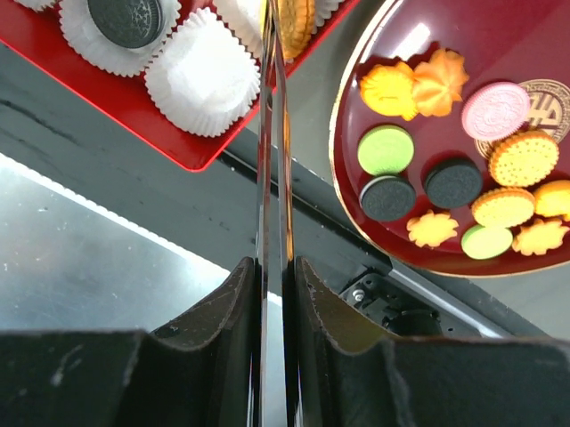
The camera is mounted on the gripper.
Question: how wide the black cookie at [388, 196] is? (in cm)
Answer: 4.6

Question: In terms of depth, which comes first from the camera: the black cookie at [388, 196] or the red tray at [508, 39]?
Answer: red tray

